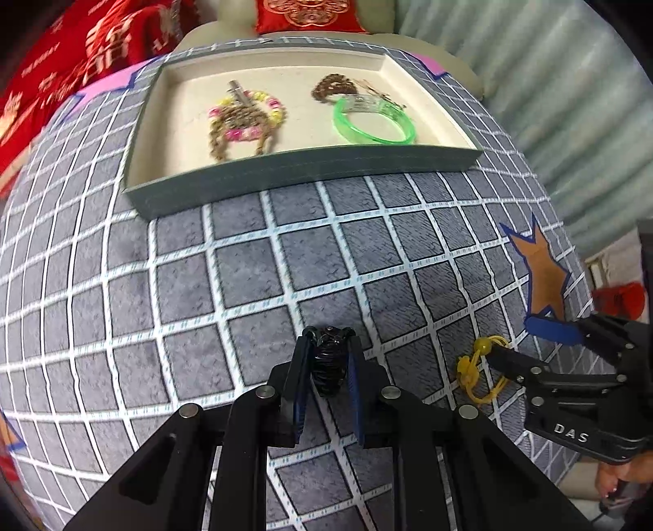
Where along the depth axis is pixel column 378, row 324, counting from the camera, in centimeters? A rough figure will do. approx. 14 centimeters
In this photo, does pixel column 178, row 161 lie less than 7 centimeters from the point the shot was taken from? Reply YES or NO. NO
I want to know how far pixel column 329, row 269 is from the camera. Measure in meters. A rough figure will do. approx. 0.15 meters
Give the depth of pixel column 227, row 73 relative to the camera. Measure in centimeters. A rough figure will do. approx. 20 centimeters
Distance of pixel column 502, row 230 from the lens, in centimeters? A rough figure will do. approx. 20 centimeters
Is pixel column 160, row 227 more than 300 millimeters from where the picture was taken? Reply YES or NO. NO
